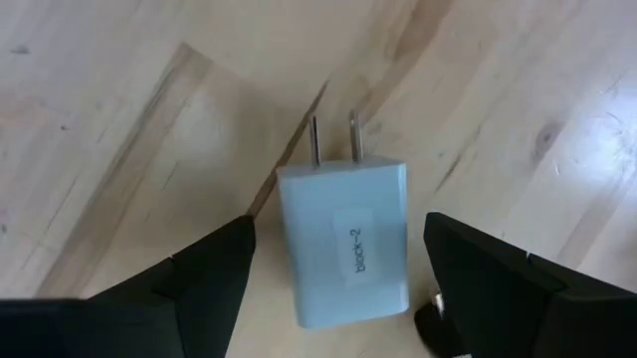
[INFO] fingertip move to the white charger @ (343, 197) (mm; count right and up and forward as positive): [-4, 25, -27]
